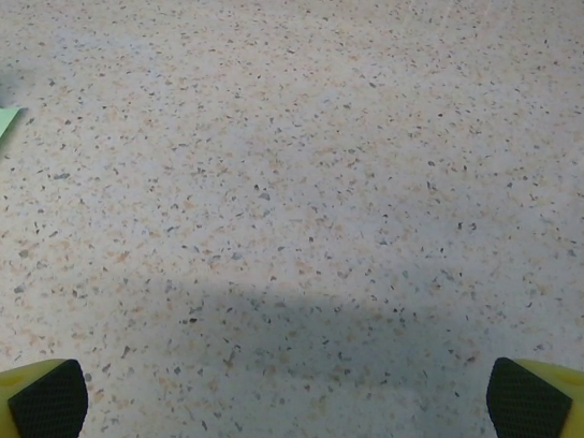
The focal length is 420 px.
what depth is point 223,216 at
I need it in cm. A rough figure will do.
20
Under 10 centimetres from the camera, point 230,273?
nope
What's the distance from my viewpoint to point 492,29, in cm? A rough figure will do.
30
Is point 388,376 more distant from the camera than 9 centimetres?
yep
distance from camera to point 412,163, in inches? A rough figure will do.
9
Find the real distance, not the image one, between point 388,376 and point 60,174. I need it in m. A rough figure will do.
0.18
